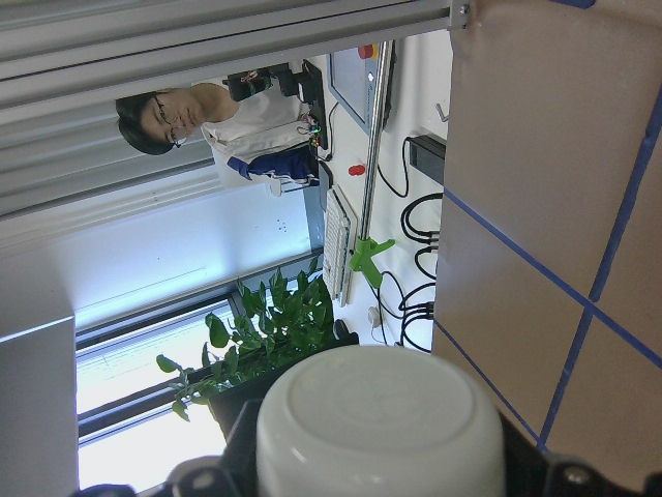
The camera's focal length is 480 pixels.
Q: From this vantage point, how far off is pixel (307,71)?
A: I'd say 43.8 inches.
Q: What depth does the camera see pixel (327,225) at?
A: Approximately 52.5 inches.
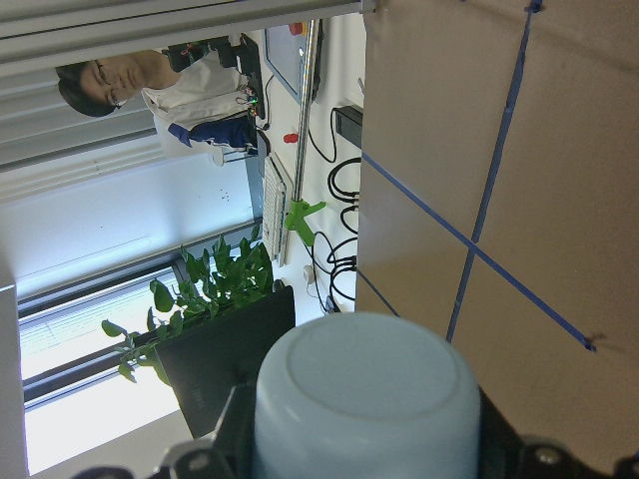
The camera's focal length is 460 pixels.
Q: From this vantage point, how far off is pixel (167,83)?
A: I'd say 57.7 inches.
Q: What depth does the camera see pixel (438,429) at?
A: Approximately 4.0 inches.
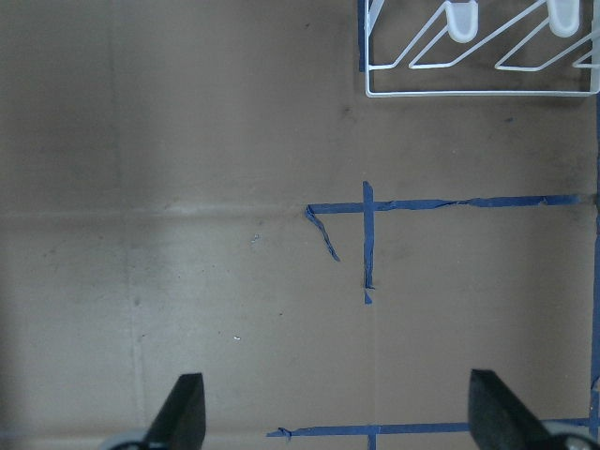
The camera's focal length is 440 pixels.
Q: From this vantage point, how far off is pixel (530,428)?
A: I'd say 4.3 inches.
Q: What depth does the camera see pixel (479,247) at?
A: Approximately 17.7 inches.
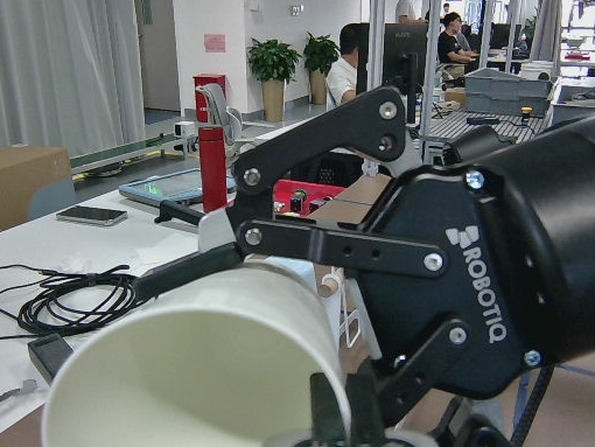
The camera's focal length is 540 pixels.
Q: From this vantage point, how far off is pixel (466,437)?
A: I'd say 7.0 inches.
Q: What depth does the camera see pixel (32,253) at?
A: Approximately 45.9 inches.
